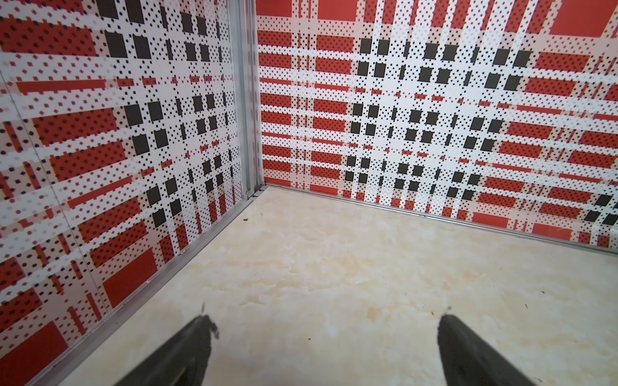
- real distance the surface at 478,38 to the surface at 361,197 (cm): 33
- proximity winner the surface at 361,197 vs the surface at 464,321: surface at 464,321
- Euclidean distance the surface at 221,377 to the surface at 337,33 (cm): 48
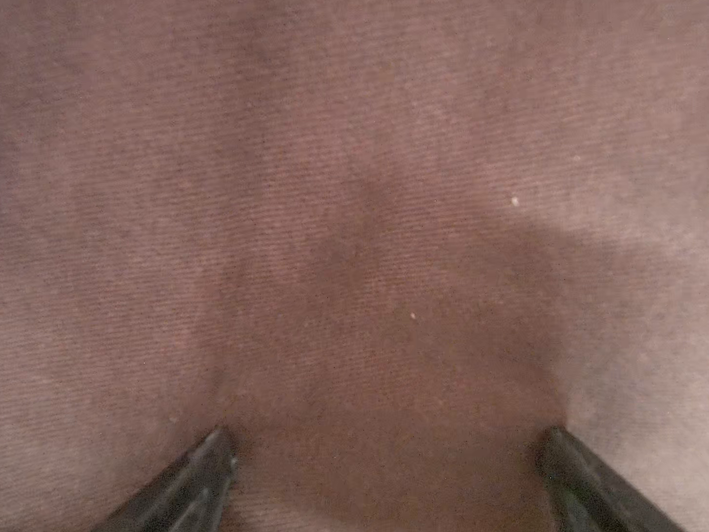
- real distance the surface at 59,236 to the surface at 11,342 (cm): 3
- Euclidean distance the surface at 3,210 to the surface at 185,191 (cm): 5
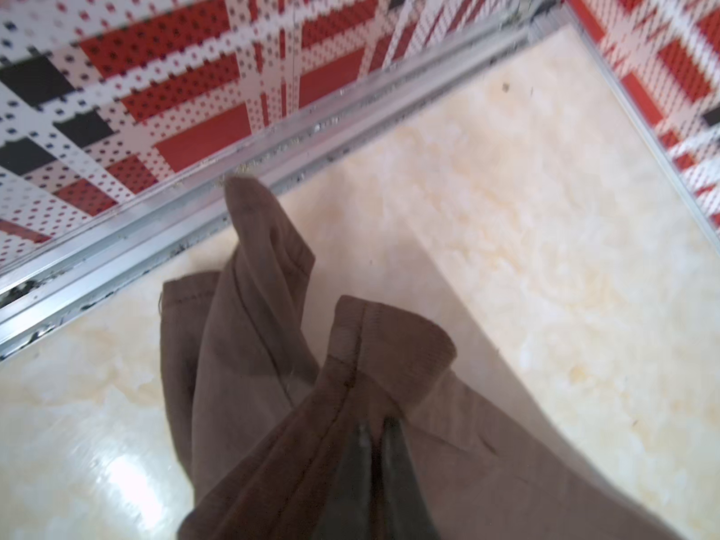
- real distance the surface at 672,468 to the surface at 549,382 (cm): 14
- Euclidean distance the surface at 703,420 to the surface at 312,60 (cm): 46
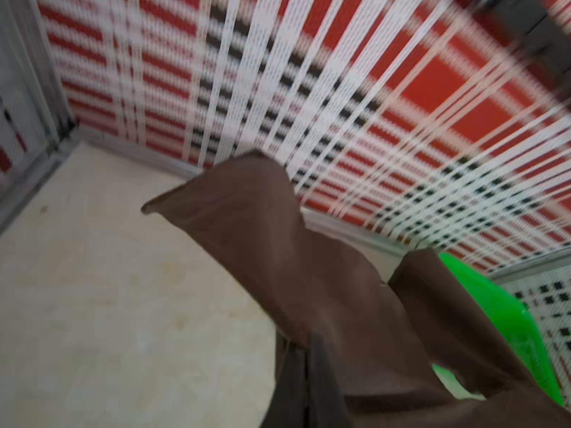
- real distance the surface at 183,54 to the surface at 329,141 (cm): 27
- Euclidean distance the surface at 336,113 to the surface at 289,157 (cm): 14
